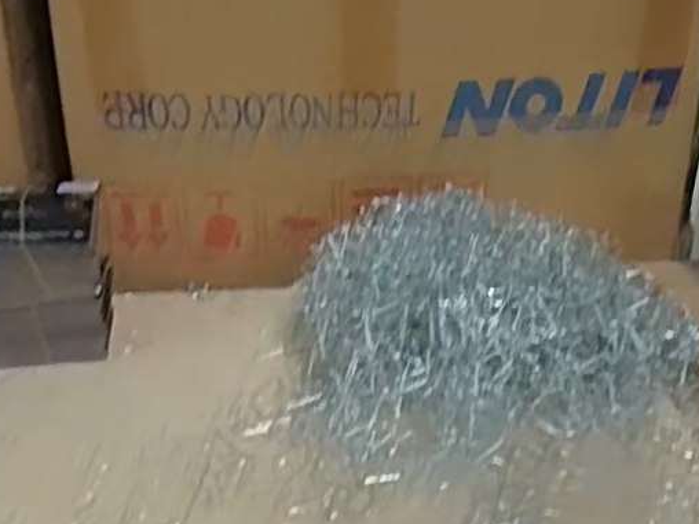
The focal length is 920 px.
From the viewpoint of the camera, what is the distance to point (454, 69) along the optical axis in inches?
31.31

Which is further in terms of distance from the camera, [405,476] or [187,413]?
[187,413]

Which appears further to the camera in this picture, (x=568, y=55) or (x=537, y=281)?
(x=568, y=55)

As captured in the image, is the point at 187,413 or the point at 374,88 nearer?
the point at 187,413

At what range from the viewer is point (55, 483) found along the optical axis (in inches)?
23.78

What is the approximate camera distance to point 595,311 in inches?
26.68

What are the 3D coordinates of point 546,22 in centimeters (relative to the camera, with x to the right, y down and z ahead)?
(17.1, -20.7, 79.3)

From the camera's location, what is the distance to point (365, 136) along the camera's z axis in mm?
812

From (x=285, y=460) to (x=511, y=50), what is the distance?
1.338 ft

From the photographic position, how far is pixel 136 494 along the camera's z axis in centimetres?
59.7

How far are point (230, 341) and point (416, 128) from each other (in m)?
0.246

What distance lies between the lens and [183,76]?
2.563 feet

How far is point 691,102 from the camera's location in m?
0.846

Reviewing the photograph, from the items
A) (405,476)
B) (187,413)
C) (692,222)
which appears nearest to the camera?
(405,476)

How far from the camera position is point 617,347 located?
680 mm

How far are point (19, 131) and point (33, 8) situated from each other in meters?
0.103

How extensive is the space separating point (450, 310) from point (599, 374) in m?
0.124

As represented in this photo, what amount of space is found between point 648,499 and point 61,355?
1.496ft

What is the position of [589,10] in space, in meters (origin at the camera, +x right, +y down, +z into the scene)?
(0.207, -0.216, 0.789)

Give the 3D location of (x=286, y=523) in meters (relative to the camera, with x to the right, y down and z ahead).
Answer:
(-0.039, 0.165, 0.574)

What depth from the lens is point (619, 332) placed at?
26.77 inches

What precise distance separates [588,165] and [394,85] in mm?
204

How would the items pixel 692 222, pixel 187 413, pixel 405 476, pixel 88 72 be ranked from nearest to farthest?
pixel 405 476, pixel 187 413, pixel 88 72, pixel 692 222
